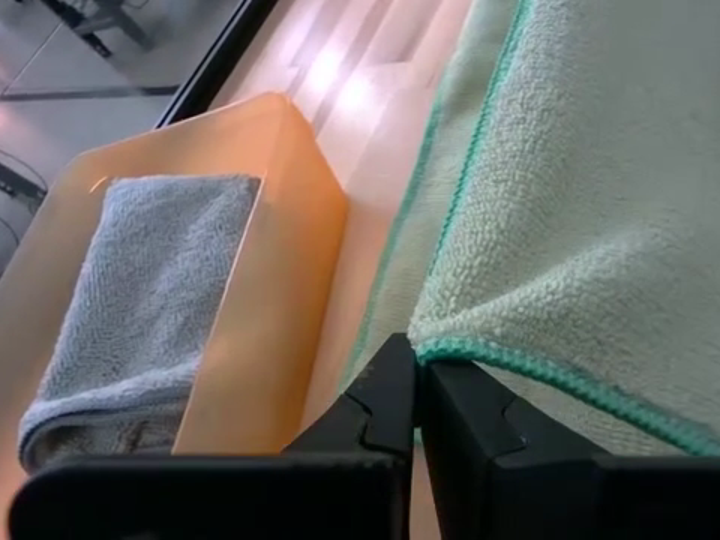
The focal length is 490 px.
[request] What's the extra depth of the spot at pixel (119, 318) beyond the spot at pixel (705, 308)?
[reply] Roughly 89 millimeters.
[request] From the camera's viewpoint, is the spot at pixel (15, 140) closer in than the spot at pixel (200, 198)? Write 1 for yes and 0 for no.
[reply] 0
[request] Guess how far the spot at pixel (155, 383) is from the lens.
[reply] Roughly 203 millimeters.
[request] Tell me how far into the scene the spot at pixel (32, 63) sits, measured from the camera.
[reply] Roughly 4050 millimeters.
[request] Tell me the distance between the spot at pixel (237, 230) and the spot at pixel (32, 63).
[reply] Roughly 4918 millimeters.
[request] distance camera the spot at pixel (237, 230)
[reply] Roughly 238 millimeters.
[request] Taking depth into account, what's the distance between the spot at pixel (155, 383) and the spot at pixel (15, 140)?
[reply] Roughly 4088 millimeters.
